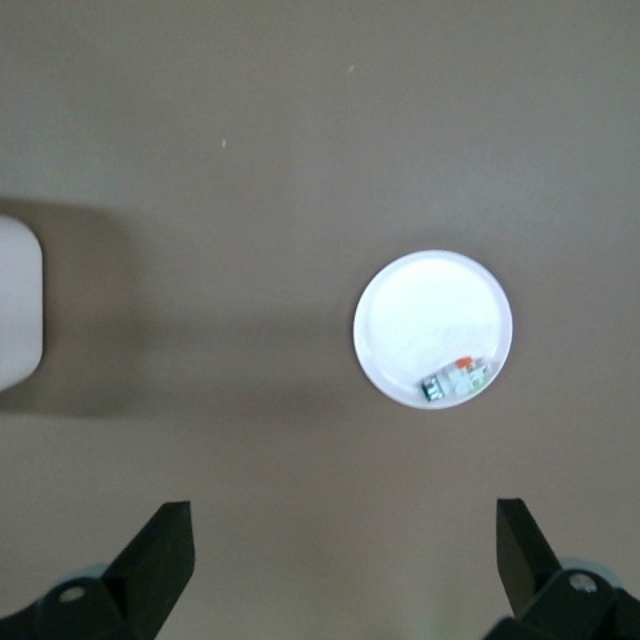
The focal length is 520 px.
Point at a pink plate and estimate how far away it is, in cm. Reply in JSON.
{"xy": [410, 314], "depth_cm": 61.5}
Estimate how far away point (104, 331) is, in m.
0.622
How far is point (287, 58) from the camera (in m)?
0.579
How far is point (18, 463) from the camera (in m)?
0.644
